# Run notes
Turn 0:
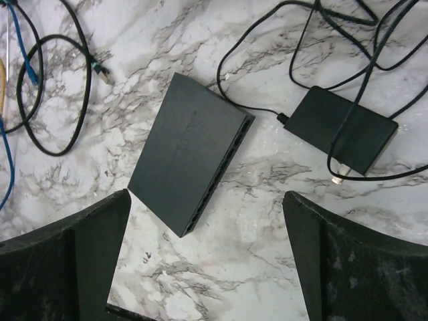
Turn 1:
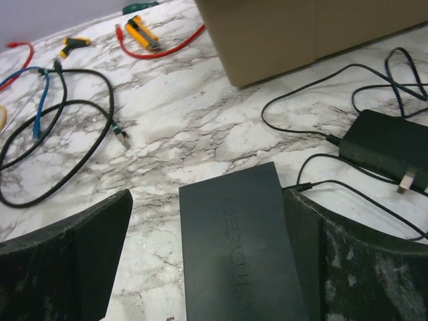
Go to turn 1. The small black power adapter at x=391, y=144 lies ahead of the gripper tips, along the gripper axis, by 7.0 centimetres.
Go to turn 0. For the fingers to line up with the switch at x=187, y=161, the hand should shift 2.5 centimetres to the left.
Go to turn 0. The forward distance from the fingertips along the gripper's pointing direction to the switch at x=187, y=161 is 10.5 centimetres.
